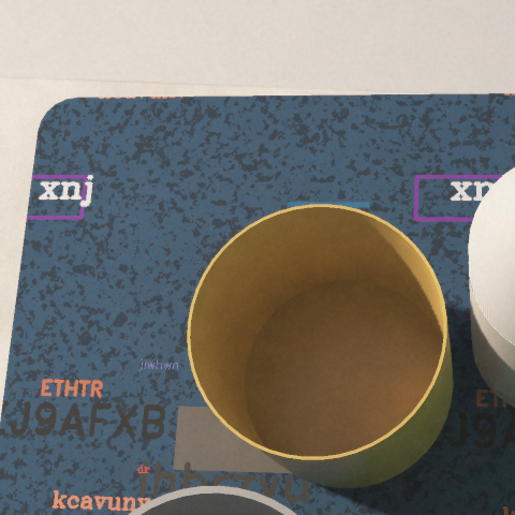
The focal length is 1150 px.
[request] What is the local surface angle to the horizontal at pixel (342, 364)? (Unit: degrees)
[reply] 0°.
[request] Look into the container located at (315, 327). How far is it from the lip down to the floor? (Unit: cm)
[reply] 9.1cm.
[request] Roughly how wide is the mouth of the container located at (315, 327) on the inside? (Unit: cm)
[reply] 8.4cm.
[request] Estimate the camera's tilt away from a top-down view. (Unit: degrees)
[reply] 20°.
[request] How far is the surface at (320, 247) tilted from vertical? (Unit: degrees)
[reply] 0°.
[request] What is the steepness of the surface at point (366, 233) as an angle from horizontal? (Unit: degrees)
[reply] 90°.
